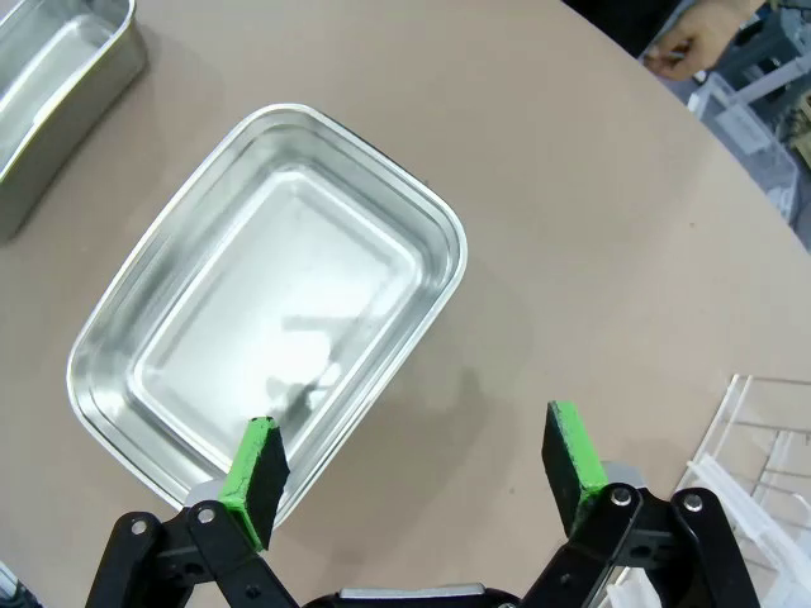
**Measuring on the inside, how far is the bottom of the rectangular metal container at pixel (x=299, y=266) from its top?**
54 mm

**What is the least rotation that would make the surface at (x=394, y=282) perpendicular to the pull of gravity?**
1 degree

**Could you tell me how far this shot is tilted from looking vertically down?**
10 degrees

